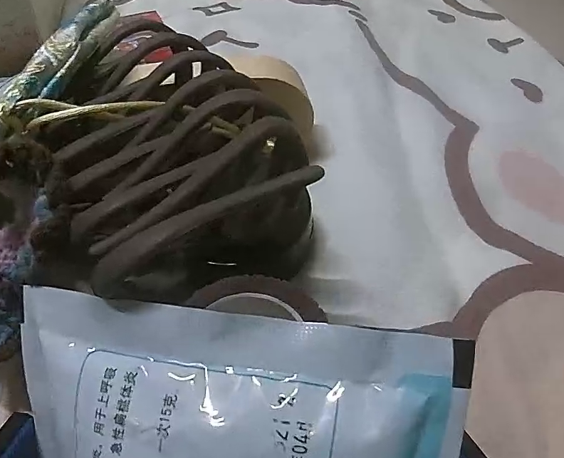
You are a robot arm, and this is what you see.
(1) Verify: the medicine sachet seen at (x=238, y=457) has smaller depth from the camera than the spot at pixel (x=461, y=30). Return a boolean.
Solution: true
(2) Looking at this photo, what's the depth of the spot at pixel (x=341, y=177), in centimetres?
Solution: 16.9cm
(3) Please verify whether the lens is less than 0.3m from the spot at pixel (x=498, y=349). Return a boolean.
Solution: true
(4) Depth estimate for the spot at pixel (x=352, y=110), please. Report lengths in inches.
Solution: 7.8in
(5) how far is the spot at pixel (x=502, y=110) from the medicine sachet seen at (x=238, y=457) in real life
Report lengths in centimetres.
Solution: 21.8cm
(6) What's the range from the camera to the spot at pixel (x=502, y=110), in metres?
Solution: 0.212m
